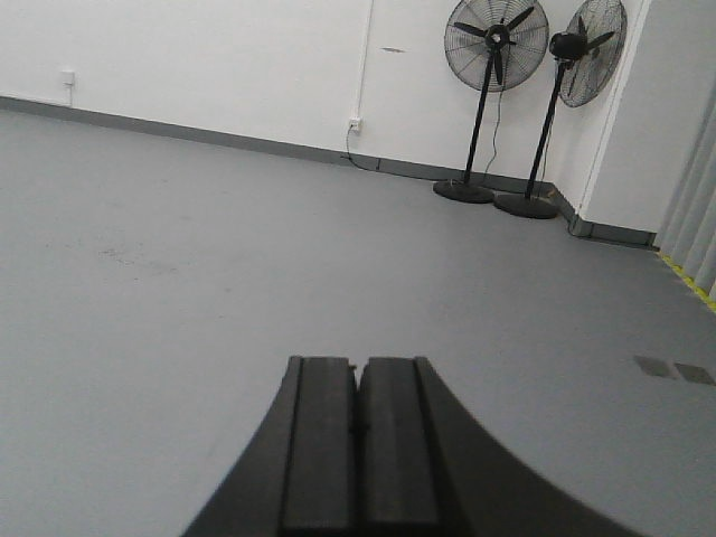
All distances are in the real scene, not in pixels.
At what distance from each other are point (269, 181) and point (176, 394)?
6.284 feet

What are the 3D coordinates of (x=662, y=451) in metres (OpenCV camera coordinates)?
(0.840, 0.537, 1.513)

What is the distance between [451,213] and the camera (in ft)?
10.24

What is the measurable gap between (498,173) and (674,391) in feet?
6.80

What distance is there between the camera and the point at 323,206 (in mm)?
2967

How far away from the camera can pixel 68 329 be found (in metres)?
1.70

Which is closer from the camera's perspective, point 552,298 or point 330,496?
point 330,496

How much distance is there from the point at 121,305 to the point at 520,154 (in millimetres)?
2620

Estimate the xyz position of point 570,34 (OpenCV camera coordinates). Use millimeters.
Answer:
(1156, -1178, 2971)

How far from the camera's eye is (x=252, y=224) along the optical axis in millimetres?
2626

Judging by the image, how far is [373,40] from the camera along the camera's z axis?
11.209 ft

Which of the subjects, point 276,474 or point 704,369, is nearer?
point 276,474

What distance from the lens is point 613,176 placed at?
2900 mm

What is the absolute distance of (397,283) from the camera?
2.24m

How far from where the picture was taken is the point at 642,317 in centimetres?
221.6

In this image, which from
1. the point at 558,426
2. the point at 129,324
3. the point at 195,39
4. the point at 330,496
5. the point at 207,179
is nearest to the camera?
the point at 330,496

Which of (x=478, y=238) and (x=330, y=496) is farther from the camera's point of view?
(x=478, y=238)

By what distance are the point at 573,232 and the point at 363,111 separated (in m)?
1.51

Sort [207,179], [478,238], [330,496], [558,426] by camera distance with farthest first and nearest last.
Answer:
[207,179], [478,238], [558,426], [330,496]

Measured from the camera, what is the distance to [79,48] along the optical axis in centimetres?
371.1

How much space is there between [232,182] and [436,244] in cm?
124.1

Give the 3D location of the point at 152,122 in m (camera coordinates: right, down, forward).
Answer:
(-1.388, -0.909, 3.842)

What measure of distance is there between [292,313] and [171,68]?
246.3cm
